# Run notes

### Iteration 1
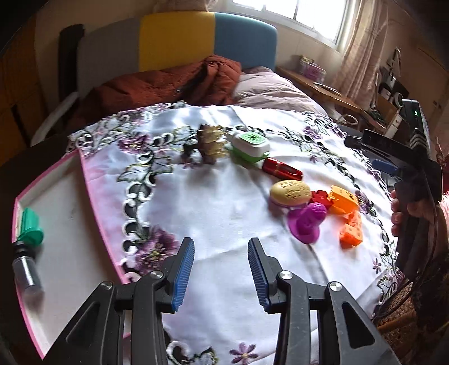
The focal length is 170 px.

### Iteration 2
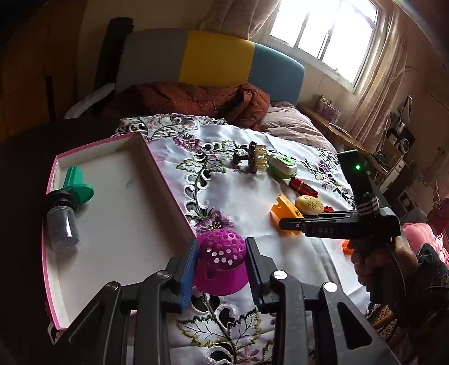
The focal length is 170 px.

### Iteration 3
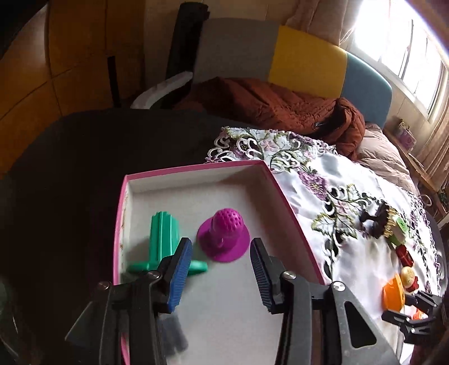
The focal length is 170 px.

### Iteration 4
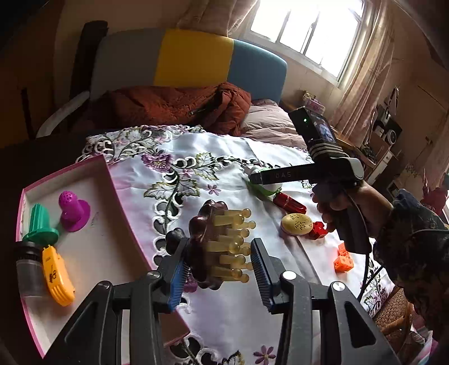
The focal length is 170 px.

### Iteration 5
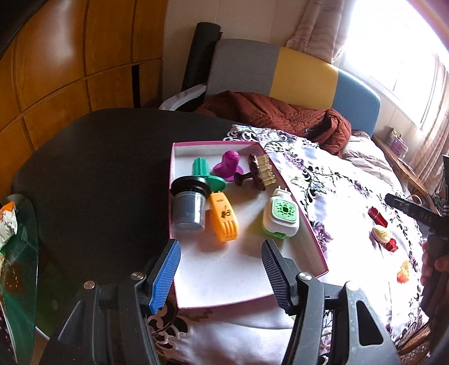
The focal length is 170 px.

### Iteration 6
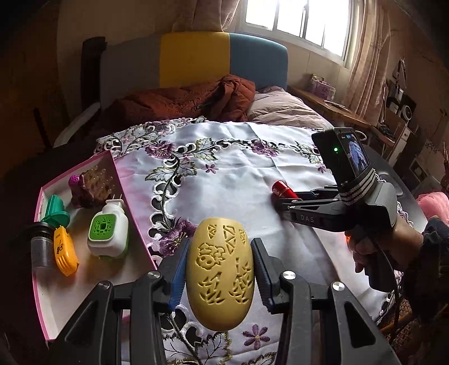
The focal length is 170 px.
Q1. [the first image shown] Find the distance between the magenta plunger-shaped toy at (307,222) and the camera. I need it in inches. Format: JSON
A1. {"estimate_in": 7.9}

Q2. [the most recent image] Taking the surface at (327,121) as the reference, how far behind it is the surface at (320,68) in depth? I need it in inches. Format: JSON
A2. {"estimate_in": 13.1}

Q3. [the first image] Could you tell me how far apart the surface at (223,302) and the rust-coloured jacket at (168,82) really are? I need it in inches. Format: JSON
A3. {"estimate_in": 27.5}

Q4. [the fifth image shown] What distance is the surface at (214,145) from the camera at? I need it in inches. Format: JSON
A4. {"estimate_in": 13.8}

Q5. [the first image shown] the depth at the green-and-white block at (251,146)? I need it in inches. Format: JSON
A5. {"estimate_in": 9.9}

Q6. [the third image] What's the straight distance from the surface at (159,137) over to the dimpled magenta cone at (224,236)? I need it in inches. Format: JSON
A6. {"estimate_in": 9.4}

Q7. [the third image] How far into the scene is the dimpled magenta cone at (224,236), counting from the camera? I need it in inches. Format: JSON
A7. {"estimate_in": 6.1}

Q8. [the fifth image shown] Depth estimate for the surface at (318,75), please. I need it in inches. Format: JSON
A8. {"estimate_in": 27.0}

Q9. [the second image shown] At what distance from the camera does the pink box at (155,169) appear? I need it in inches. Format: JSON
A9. {"estimate_in": 9.7}

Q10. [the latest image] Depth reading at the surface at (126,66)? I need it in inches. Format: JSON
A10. {"estimate_in": 24.8}

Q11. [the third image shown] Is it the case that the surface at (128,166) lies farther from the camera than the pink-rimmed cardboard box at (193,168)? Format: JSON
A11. {"estimate": true}

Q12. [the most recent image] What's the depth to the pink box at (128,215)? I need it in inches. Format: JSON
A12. {"estimate_in": 7.8}

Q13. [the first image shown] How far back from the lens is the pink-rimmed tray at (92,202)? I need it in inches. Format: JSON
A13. {"estimate_in": 6.6}

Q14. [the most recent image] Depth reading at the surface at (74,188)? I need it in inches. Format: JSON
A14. {"estimate_in": 8.2}

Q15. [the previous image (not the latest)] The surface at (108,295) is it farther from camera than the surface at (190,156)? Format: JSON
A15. {"estimate": false}

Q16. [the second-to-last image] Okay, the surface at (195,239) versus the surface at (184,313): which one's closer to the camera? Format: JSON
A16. {"estimate": "surface at (184,313)"}

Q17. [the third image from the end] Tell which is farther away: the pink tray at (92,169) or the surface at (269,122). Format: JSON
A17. {"estimate": "surface at (269,122)"}

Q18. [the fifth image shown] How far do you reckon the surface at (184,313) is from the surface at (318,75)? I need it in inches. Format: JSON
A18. {"estimate_in": 44.9}

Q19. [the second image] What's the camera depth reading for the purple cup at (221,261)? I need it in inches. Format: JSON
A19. {"estimate_in": 4.1}

